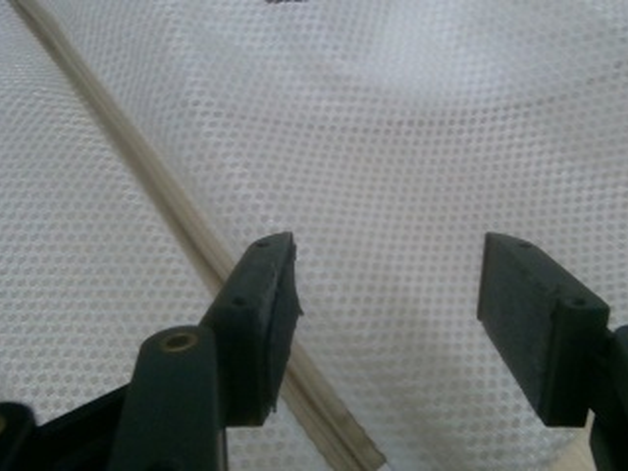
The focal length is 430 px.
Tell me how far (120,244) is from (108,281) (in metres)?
0.02

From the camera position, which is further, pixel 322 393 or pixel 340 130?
pixel 340 130

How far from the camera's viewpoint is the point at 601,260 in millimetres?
160

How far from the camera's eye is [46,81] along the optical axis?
226mm

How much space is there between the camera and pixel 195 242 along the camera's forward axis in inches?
7.08

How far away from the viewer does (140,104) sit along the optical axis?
0.694 ft

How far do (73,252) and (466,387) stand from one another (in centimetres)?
16.2

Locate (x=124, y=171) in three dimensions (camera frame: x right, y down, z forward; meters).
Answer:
(-0.084, -0.028, 0.197)

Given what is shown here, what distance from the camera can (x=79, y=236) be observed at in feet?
0.61

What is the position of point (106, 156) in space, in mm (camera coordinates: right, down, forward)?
(-94, -36, 202)

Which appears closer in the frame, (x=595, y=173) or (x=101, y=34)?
(x=595, y=173)

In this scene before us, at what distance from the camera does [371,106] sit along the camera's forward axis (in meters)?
0.20

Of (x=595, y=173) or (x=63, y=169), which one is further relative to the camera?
(x=63, y=169)

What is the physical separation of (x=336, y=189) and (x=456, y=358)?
8.4 centimetres

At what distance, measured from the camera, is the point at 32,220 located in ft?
0.62

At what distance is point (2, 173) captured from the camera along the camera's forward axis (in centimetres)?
20.2

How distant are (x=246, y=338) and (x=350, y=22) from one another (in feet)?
0.62
